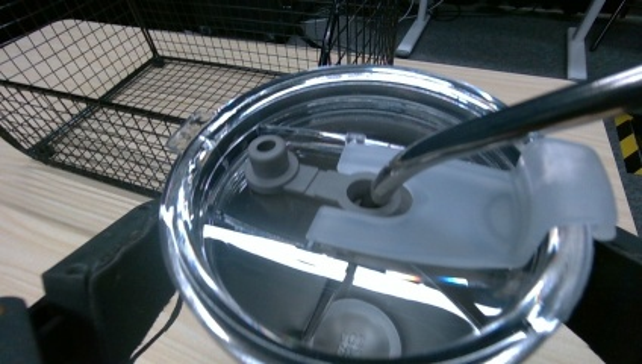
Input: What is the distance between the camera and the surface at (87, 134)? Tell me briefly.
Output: The surface at (87, 134) lies at roughly 13.7 in from the camera.
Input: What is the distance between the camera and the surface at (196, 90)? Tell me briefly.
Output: The surface at (196, 90) lies at roughly 15.5 in from the camera.
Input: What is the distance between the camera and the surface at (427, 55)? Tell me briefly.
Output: The surface at (427, 55) lies at roughly 62.9 in from the camera.
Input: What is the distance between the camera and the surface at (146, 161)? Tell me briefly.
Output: The surface at (146, 161) lies at roughly 12.3 in from the camera.
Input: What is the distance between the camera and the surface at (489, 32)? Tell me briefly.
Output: The surface at (489, 32) lies at roughly 67.4 in from the camera.
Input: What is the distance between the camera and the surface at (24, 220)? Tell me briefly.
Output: The surface at (24, 220) lies at roughly 10.9 in from the camera.
